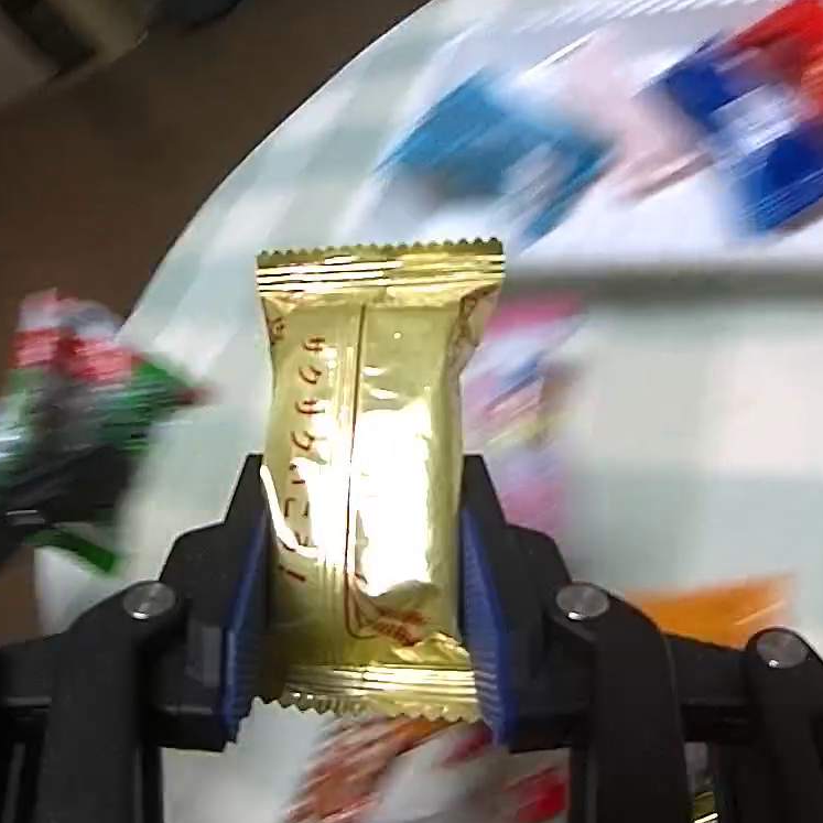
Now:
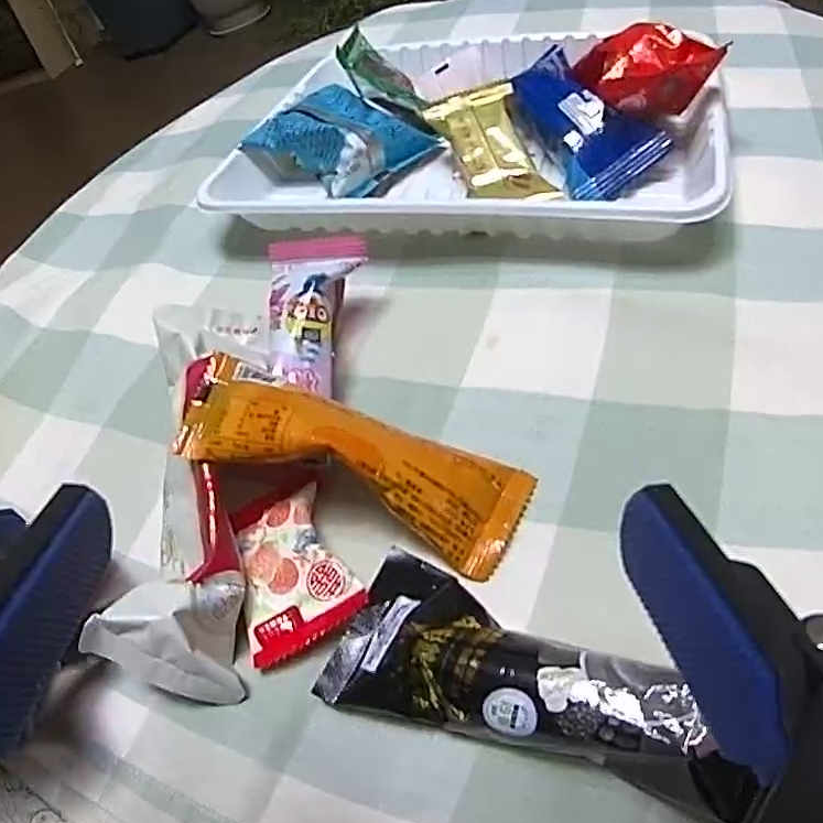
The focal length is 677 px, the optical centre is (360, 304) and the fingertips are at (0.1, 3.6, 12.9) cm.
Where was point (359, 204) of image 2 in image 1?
[551, 251]
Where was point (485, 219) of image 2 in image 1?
[701, 264]
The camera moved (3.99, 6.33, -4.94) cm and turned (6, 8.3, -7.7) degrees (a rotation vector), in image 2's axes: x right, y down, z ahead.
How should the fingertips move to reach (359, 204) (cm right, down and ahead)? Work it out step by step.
Same point in image 1: (551, 251)
Lens distortion: small
Without the rotation = (551, 251) rotated by (-6, -8.3, 7.7) degrees = (449, 341)
Disparity in y = 341 − 204 = 137 px
Pixels from centre = 341 − 304 = 37 px
Depth = (focal length × move down − pixels from centre × move ahead) / disparity = (677 × 6.33 − 37 × (-4.94)) / 137 = (4285.41 − (-182.78)) / 137 = 4468.19 / 137 = 32.6 cm
Right of the camera = (x − centre x) × depth / focal length = (359 − 360) × 32.6 / 677 = 0.0 cm
Down from the camera = (y − centre y) × depth / focal length = (204 − 304) × 32.6 / 677 = -4.8 cm
From the fingertips = (right, down, depth) − fingertips = (0.0, -4.8, 32.6) − (0.1, 3.6, 12.9) = (-0.1, -8.4, 19.7) cm
Is that point where the fingertips would close? no
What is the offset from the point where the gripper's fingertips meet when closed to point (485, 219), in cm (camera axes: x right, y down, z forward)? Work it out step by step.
Same point in image 1: (701, 264)
Lens distortion: significant, but it mostly cancels in the depth
Without the rotation = (701, 264) rotated by (-6, -8.3, 7.7) degrees = (584, 372)
Disparity in y = 372 − 219 = 153 px
Pixels from centre = 372 − 304 = 68 px
Depth = (focal length × move down − pixels from centre × move ahead) / disparity = (677 × 6.33 − 68 × (-4.94)) / 153 = (4285.41 − (-335.92)) / 153 = 4621.33 / 153 = 30.2 cm
Right of the camera = (x − centre x) × depth / focal length = (485 − 360) × 30.2 / 677 = 5.6 cm
Down from the camera = (y − centre y) × depth / focal length = (219 − 304) × 30.2 / 677 = -3.8 cm
From the fingertips = (right, down, depth) − fingertips = (5.6, -3.8, 30.2) − (0.1, 3.6, 12.9) = (5.5, -7.4, 17.3) cm
Is that point where the fingertips would close? no
